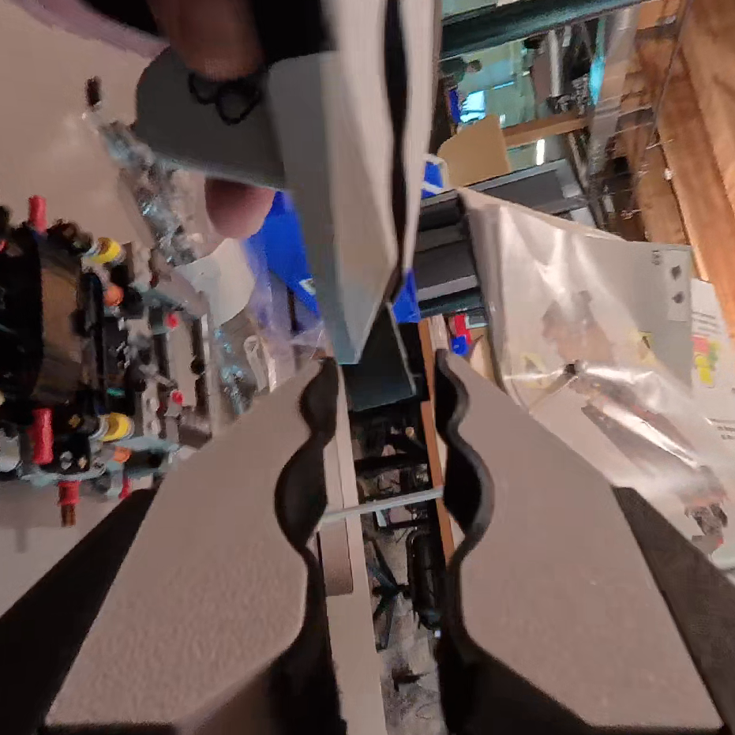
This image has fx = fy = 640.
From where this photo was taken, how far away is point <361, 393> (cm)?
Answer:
15.7 cm
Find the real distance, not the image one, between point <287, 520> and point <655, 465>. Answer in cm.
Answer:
35.6 cm
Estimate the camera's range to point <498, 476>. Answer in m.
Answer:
0.095 m
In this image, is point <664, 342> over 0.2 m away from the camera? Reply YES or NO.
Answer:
YES
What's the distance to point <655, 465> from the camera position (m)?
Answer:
0.386 m
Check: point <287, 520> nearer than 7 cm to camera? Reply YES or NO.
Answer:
NO
